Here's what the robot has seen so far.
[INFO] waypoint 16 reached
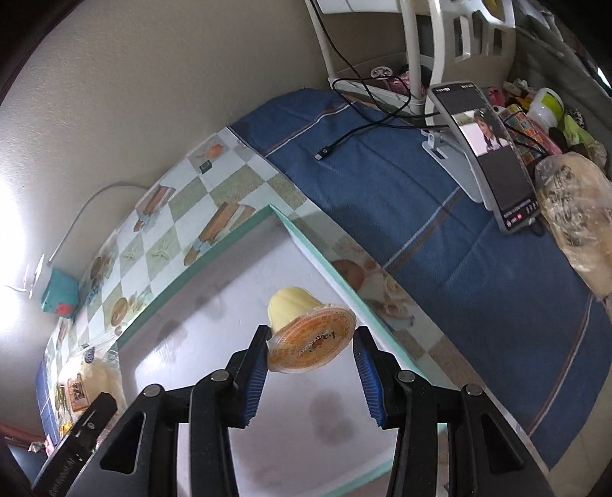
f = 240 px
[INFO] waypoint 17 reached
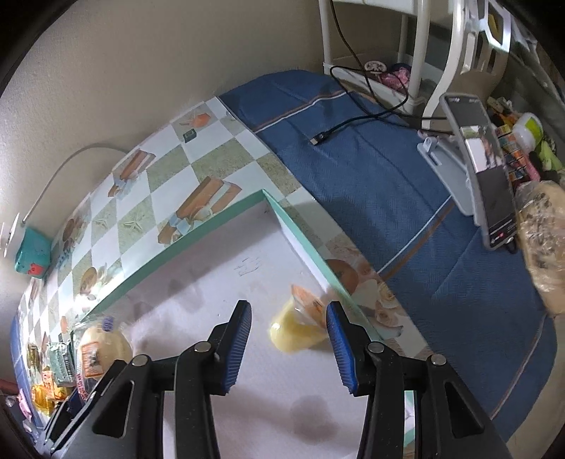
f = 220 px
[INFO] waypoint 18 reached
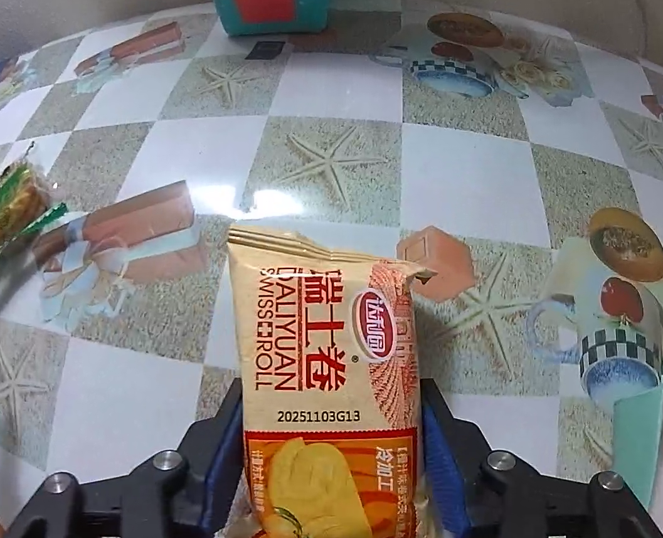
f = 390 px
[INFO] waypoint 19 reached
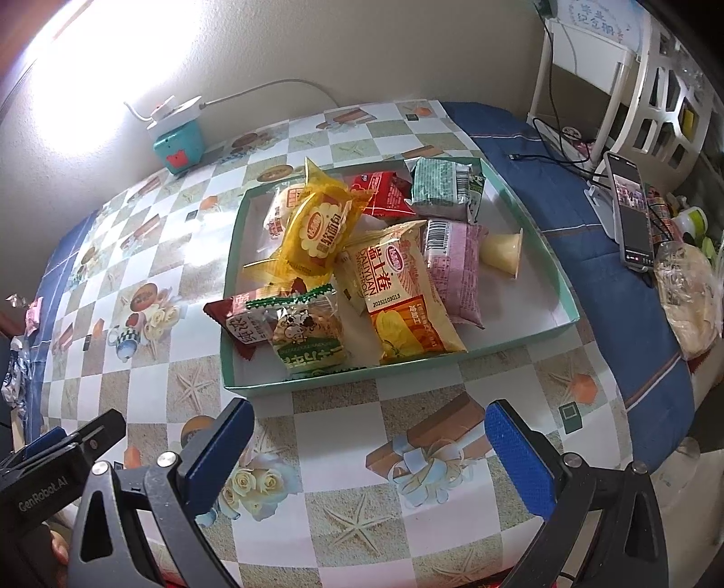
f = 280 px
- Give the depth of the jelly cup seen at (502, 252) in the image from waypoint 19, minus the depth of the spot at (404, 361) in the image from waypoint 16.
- 8.3 cm
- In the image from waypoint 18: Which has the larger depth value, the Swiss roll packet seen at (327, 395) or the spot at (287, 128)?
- The spot at (287, 128)
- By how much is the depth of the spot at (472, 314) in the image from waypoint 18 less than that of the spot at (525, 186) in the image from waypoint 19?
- 16.7 cm
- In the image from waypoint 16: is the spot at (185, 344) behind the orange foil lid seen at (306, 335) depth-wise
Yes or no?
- Yes
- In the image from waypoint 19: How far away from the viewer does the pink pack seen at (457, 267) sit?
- ~20.2 cm
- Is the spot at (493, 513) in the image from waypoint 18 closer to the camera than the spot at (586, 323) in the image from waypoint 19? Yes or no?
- Yes
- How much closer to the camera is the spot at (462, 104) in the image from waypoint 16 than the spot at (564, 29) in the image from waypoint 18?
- 6.9 cm
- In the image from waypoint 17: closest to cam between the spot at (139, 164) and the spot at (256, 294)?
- The spot at (256, 294)
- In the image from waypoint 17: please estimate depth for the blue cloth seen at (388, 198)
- ~19.0 cm
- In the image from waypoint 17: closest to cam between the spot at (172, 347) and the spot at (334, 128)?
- The spot at (172, 347)
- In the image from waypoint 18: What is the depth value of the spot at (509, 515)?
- ~5.7 cm
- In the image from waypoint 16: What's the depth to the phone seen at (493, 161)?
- ~15.4 cm
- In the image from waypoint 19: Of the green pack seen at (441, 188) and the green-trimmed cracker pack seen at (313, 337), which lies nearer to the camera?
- The green-trimmed cracker pack
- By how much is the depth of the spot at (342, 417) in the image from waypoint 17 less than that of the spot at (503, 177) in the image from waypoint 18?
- 3.7 cm
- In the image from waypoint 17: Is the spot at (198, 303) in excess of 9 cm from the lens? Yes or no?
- Yes
